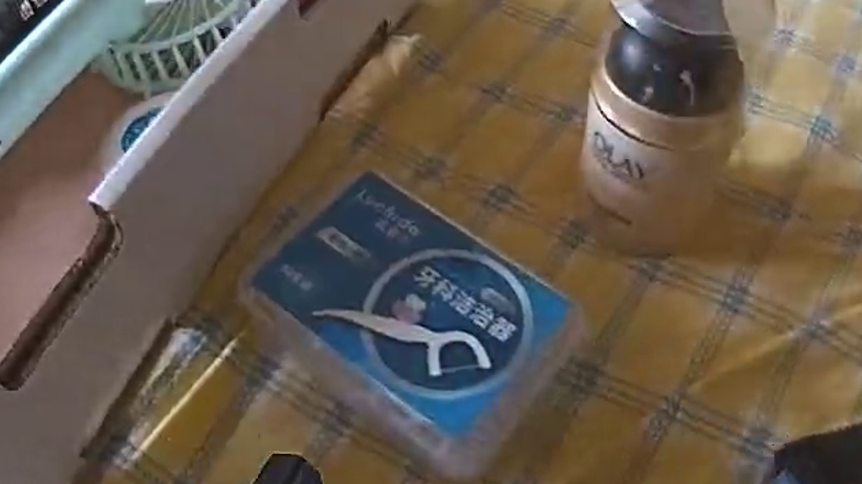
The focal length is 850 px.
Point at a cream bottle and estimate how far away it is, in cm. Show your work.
Location: (670, 121)
Edges: (592, 73), (741, 115)
Apparent size = √((741 - 592)² + (115 - 73)²) = 155 px
Real size ≈ 4.5 cm
Depth = focal length × real size / apparent size = 850 × 4.5 / 155 = 24.7 cm
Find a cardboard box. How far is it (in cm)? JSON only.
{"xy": [45, 436], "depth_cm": 19.8}
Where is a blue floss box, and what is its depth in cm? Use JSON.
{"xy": [416, 320], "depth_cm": 23.0}
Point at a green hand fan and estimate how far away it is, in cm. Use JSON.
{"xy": [87, 39], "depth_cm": 26.3}
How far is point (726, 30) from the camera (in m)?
0.215
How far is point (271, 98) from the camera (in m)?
0.260
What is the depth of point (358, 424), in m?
0.244
